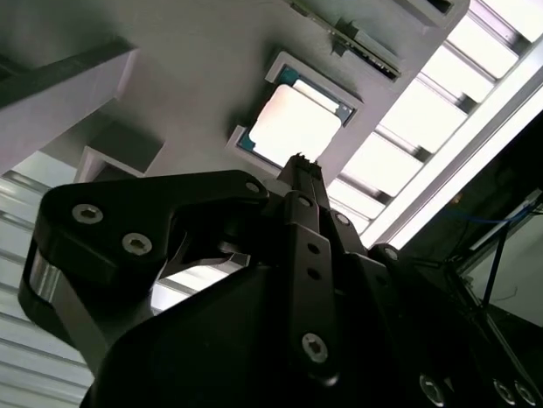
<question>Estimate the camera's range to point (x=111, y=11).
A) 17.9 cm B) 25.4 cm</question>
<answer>A</answer>
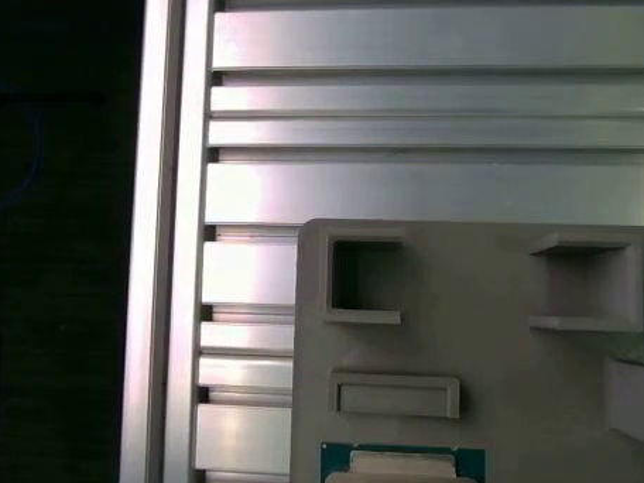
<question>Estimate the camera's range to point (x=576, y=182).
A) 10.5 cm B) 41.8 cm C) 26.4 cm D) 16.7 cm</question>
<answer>C</answer>
